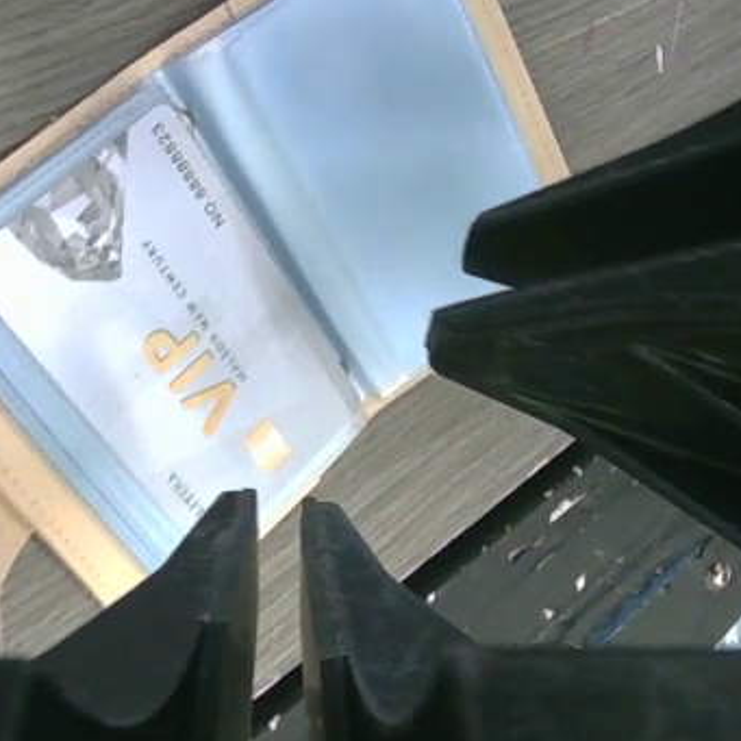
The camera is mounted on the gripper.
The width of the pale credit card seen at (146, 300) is 5.4 cm.
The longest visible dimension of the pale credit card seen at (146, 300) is 9.0 cm.
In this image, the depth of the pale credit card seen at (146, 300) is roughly 19.8 cm.
